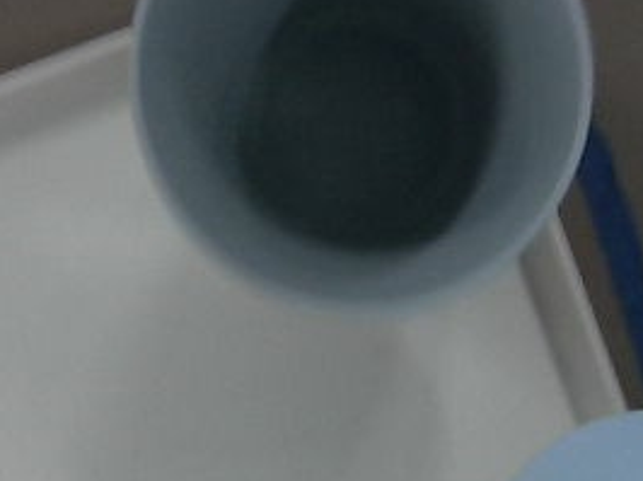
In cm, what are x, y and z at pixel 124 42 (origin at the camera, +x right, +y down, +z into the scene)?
(-4.5, -4.6, 26.3)

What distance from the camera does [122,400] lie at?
0.267 m

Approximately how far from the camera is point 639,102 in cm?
26.3

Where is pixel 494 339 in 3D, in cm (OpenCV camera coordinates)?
(4.1, 2.3, 26.4)

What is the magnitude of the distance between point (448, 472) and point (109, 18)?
0.133 metres

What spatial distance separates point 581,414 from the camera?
0.264 m

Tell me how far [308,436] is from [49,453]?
0.195 ft

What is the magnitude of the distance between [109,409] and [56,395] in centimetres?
1.3

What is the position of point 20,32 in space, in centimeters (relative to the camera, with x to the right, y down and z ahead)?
(-6.9, -4.8, 26.6)

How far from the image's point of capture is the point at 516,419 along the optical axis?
0.869 feet

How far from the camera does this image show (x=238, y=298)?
265 mm

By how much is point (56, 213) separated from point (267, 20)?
0.218 feet

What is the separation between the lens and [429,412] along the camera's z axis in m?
0.265

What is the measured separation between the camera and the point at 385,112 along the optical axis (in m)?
0.260

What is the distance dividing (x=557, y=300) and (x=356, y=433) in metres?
0.056

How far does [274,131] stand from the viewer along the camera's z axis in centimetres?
26.1

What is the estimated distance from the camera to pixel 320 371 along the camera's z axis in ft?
0.871
